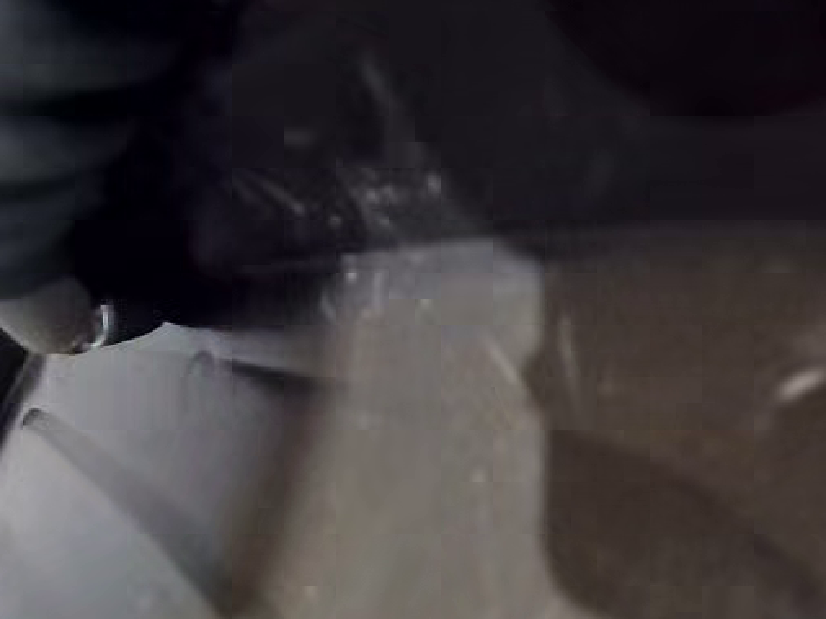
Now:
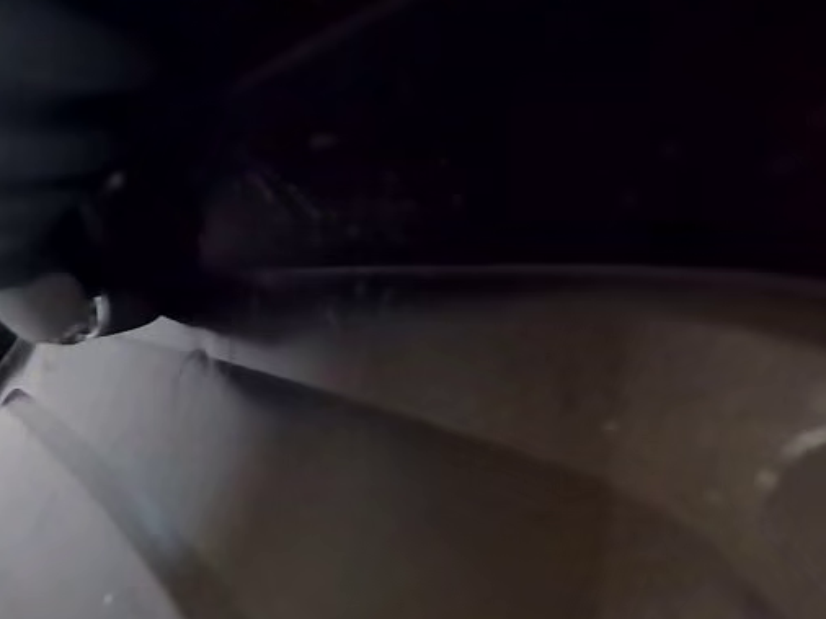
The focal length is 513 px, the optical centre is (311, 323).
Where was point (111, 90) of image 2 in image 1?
on the gripper
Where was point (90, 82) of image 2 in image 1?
on the gripper
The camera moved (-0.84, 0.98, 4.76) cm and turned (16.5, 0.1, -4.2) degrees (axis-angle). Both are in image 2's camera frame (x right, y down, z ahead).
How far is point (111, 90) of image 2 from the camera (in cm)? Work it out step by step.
Match in image 1: it moves with the camera, so can't triangulate
Estimated depth ≈ 7.5 cm
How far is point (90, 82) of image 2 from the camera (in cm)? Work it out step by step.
Match in image 1: it moves with the camera, so can't triangulate
Estimated depth ≈ 7.2 cm
